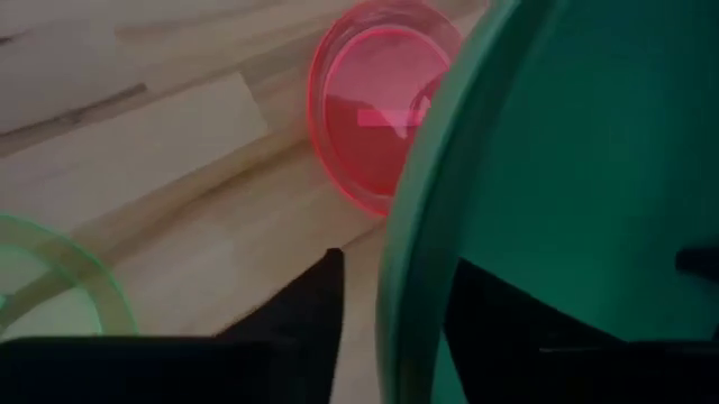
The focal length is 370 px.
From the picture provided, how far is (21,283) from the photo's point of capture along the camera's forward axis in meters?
0.176

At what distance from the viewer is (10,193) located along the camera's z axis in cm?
17.0

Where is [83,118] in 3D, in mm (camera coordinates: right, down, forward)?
(-139, -44, 180)

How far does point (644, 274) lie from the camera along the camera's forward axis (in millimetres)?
163

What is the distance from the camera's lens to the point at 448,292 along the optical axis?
87 mm

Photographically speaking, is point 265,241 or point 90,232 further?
point 265,241

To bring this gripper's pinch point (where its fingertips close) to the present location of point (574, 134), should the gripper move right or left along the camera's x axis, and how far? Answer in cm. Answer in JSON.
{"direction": "right", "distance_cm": 6.3}

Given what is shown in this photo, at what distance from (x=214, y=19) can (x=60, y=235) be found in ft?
0.457

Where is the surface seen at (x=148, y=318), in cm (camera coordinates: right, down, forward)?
(-12.2, 6.4, 20.6)

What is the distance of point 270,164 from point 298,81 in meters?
0.055

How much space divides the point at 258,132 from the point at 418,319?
0.172m

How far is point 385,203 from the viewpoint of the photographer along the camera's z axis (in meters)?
0.272

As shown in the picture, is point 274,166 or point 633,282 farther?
point 274,166

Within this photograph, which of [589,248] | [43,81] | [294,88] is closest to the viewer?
[589,248]

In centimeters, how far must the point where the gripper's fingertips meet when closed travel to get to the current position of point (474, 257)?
2.8

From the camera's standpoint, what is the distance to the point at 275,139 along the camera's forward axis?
22.7cm

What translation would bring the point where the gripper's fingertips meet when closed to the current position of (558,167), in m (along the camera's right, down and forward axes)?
(0.059, -0.032, 0.017)

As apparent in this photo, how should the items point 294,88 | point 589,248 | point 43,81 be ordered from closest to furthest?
point 589,248 → point 43,81 → point 294,88

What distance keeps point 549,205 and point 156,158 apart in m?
0.194

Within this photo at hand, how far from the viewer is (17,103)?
0.550 feet

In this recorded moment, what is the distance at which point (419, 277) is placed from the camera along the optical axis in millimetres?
82

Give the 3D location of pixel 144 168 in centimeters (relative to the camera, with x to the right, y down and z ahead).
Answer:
(-11.8, -2.0, 19.5)

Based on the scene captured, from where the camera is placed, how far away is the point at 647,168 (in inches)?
5.70

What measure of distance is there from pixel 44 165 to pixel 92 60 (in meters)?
0.057

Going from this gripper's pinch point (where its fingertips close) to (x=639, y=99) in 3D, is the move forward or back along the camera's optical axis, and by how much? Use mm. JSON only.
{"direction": "forward", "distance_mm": 21}

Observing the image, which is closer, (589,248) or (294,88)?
(589,248)

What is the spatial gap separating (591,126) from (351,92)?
15.7 cm
